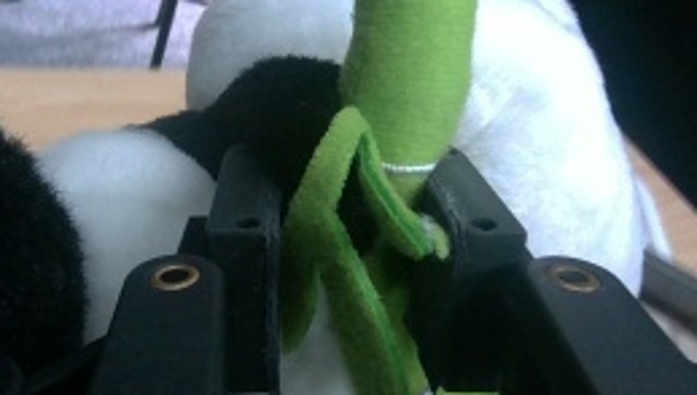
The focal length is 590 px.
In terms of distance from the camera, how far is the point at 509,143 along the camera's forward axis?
0.11m

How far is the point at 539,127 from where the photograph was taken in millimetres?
107

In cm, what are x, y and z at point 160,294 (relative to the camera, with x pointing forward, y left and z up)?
(6.6, 2.2, -1.1)

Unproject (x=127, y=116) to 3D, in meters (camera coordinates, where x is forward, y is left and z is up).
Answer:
(0.389, 0.153, 0.056)

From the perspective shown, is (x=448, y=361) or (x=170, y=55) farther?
(x=170, y=55)

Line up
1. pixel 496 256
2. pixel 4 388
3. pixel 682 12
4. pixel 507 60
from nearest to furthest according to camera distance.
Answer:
pixel 4 388 < pixel 496 256 < pixel 507 60 < pixel 682 12

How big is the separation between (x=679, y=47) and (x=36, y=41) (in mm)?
1408

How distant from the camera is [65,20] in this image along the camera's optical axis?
53.03 inches

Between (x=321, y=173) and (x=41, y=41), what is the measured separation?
1.42 metres

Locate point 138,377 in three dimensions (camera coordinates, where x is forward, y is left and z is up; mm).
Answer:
(54, 20, -17)

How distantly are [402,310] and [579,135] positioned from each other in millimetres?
49

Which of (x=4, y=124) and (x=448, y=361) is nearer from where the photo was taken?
(x=448, y=361)

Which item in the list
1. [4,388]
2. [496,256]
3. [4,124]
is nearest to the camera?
[4,388]

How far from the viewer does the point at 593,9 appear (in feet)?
4.59

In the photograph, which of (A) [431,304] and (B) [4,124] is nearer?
(A) [431,304]

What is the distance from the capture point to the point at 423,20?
3.21 inches

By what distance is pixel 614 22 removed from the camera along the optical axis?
1.37m

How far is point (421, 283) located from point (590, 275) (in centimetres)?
2.2

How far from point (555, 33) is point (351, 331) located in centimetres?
7.1

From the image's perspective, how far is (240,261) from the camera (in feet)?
0.25

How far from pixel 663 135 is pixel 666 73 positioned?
0.13 meters

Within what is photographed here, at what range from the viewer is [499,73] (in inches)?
4.10

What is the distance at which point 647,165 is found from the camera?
2.180 feet
